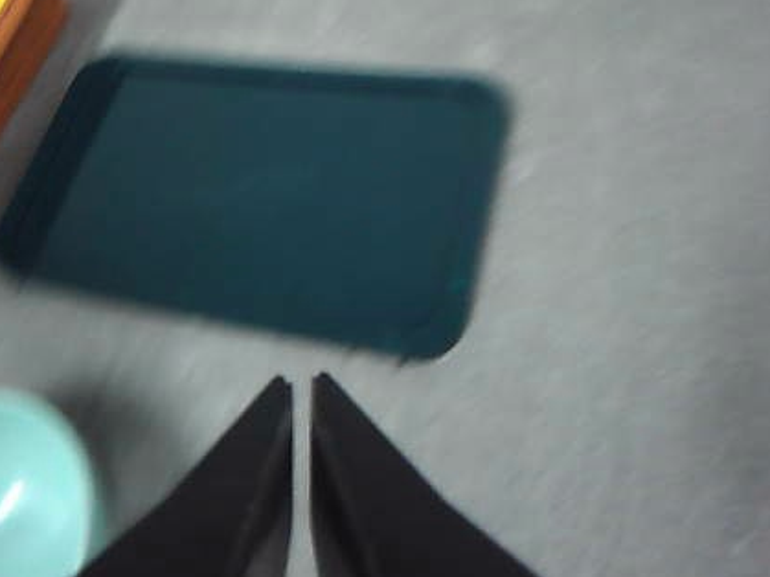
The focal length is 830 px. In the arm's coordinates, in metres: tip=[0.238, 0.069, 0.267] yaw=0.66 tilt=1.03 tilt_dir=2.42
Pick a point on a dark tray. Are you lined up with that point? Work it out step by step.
Dark tray: pixel (267, 197)
Spot straight below the gripper: below the image
Error right in the image ≈ -0.087 m
Error up in the image ≈ 0.213 m
Image right, in the arm's axes = (cos(yaw), sin(yaw)) = (cos(0.66), sin(0.66)) = (0.790, 0.613)
Image up, in the arm's axes = (-sin(yaw), cos(yaw)) = (-0.613, 0.790)
Move = error right * image right + error up * image up = -0.087 * (0.790, 0.613) + 0.213 * (-0.613, 0.790) = (-0.199, 0.115) m
Target = tip + move = (0.238, 0.069) + (-0.199, 0.115) = (0.039, 0.184) m
Length of the move = sqrt((-0.199)^2 + 0.115^2) = 0.230 m
Lined up (within 0.02 m)? 0.230 >= 0.02, so no
